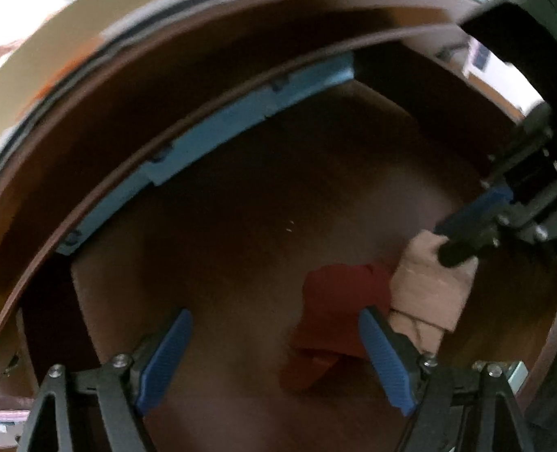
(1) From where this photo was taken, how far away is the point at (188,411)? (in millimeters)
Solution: 127 mm.
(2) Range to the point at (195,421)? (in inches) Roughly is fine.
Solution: 5 in.
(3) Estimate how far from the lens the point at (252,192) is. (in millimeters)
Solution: 189 mm.
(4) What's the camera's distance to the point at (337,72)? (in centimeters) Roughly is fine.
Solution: 21 cm.
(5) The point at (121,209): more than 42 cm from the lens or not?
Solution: No.
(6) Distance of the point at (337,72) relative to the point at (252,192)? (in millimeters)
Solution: 153 mm.
